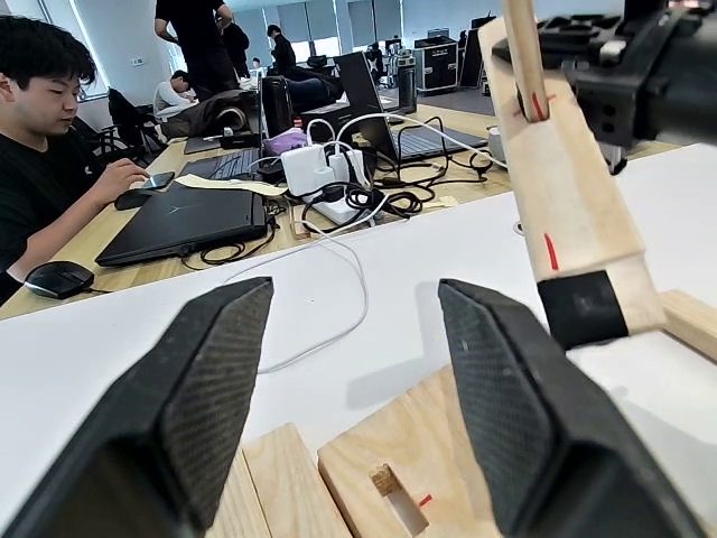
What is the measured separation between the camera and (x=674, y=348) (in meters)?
0.26

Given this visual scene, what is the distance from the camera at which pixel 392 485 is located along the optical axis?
0.19m

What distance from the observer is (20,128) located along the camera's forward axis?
769mm

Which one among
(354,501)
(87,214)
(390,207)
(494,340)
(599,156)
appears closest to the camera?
(494,340)

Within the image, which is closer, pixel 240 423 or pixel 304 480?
pixel 240 423

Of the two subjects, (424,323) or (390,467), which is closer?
(390,467)

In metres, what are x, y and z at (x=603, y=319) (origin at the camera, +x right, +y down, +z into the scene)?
(0.085, 0.015, 0.117)

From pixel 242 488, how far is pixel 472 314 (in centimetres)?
19.1

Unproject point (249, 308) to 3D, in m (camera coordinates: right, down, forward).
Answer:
(-0.026, 0.008, 0.084)

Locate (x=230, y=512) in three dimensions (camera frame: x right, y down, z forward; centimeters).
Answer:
(-6.9, 13.0, 18.8)

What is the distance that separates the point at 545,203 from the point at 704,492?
0.19 meters

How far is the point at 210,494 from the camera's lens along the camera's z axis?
0.216 ft

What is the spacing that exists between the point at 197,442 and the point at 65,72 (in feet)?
3.50

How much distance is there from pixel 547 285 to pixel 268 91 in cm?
107.7

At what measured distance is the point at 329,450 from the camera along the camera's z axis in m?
0.21

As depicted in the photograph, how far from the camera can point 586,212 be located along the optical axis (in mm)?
134

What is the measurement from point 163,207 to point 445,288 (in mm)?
725

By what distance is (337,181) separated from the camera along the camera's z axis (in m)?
0.59

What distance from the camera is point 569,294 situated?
0.408 ft

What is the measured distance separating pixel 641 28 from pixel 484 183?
0.49m

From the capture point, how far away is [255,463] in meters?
0.21

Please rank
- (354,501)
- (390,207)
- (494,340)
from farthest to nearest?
(390,207) → (354,501) → (494,340)

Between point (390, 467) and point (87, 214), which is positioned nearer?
point (390, 467)
